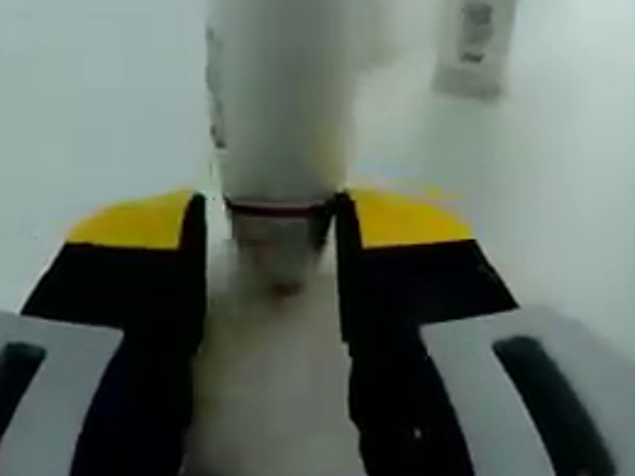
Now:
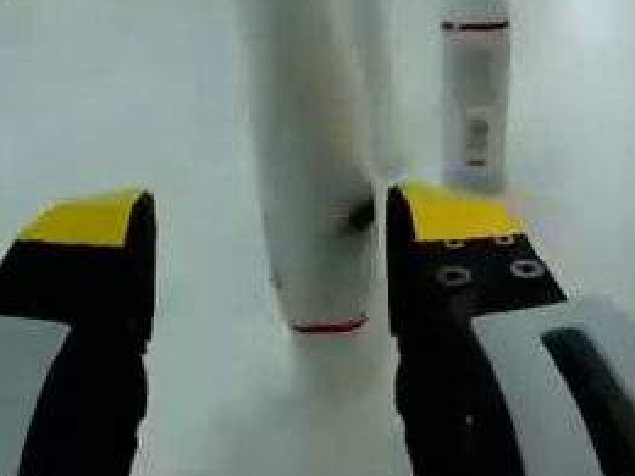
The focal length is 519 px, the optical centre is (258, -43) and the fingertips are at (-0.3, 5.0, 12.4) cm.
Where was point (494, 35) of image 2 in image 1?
out of view
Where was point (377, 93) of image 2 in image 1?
out of view
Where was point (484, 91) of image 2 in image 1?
out of view
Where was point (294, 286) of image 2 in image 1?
[240, 156]
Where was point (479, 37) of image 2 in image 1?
out of view
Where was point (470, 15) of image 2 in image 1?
out of view
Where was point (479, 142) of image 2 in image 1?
[479, 35]
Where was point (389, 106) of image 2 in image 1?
out of view
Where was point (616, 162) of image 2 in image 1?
[627, 97]
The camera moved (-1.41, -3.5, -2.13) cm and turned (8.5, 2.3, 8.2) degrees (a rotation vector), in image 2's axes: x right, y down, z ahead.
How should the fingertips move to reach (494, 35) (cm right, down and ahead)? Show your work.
Match in image 1: out of view, so can't triangulate
Depth by eye ≈ 18.9 cm
Right of the camera ≈ 9.4 cm
Down from the camera ≈ 3.1 cm
From the fingertips = (right, down, depth) − fingertips = (9.4, 3.1, 18.9) − (-0.3, 5.0, 12.4) = (9.7, -1.9, 6.5) cm
Between the fingers? no
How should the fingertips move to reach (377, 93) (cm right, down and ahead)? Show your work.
Match in image 1: out of view, so can't triangulate
Depth by eye ≈ 22.5 cm
Right of the camera ≈ 5.4 cm
Down from the camera ≈ 6.2 cm
From the fingertips = (right, down, depth) − fingertips = (5.4, 6.2, 22.5) − (-0.3, 5.0, 12.4) = (5.7, 1.2, 10.1) cm
Between the fingers? no
